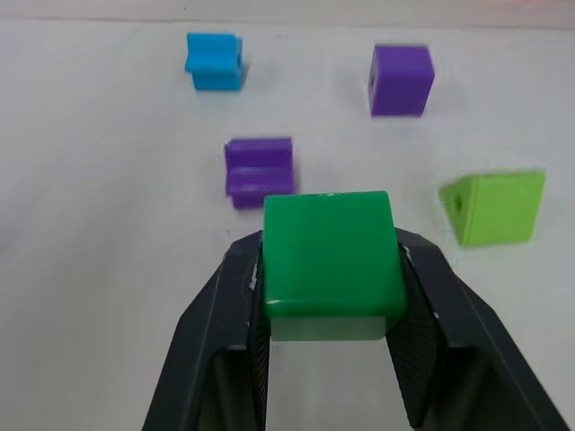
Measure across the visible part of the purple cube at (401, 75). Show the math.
Actual size ≈ 3.6 cm
Edge pixels: (401, 45), (401, 114)
Size in the image = 114 − 45 = 69 px
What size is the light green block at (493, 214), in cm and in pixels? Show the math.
Actual size ≈ 2.9 cm
Edge pixels: (491, 174), (495, 243)
Size in the image = √((495 − 491)² + (243 − 174)²) = 69 px
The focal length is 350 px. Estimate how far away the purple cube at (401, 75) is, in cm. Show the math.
Depth = focal length × actual size ÷ size in the image = 350 × 3.6 ÷ 69 = 18.3 cm
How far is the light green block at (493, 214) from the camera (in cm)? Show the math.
Depth = focal length × actual size ÷ size in the image = 350 × 2.9 ÷ 69 = 14.7 cm
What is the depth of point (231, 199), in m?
0.168
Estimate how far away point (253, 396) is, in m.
0.061
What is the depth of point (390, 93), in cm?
19.0
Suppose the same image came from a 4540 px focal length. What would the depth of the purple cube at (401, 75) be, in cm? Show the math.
Depth = focal length × actual size ÷ size in the image = 4540 × 3.6 ÷ 69 = 236.9 cm
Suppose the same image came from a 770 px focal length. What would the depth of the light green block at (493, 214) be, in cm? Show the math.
Depth = focal length × actual size ÷ size in the image = 770 × 2.9 ÷ 69 = 32.4 cm
